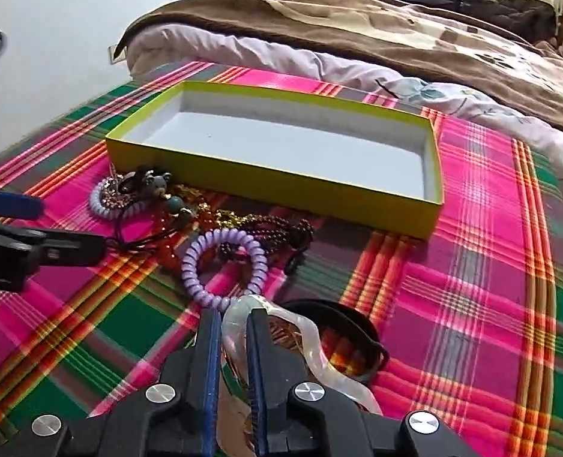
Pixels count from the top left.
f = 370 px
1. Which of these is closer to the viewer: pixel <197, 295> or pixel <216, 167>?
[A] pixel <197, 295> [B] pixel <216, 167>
[A]
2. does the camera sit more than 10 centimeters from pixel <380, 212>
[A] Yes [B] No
[A]
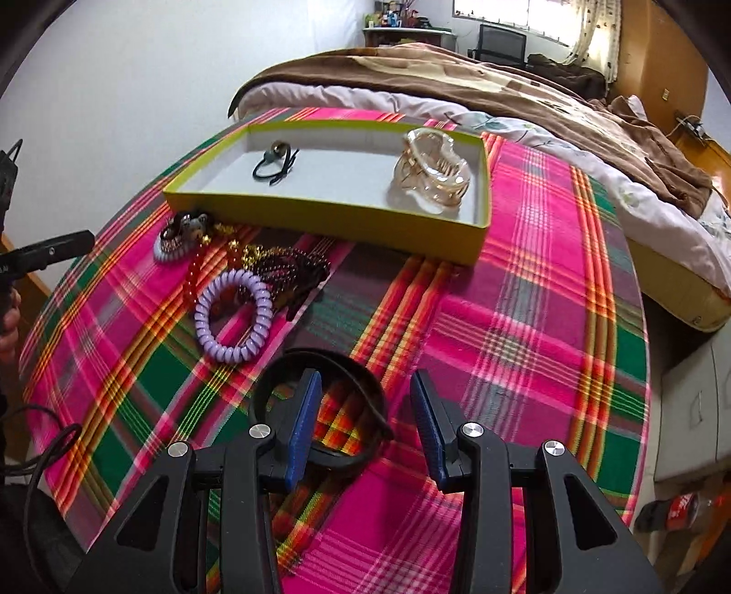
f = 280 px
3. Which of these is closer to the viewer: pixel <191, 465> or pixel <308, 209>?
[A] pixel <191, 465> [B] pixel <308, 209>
[A]
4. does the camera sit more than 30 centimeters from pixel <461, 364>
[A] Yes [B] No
[B]
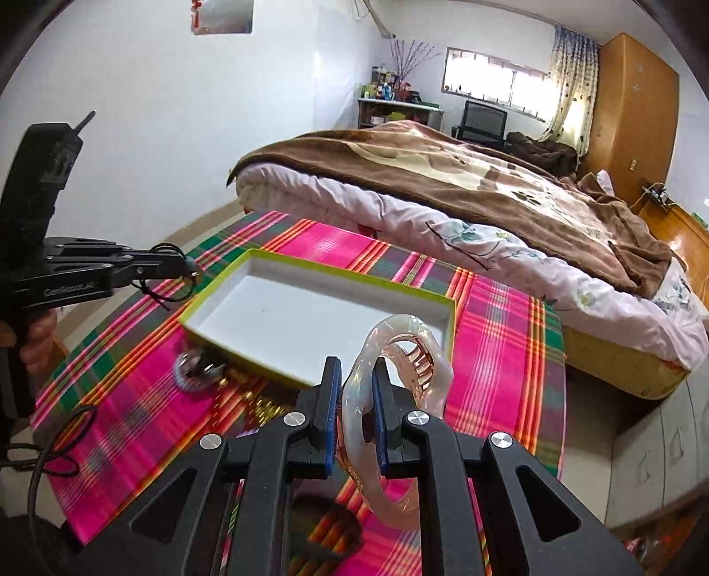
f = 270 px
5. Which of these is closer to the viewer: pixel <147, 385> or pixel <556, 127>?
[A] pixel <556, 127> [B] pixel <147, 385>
[B]
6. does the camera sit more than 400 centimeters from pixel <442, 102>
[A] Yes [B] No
[B]
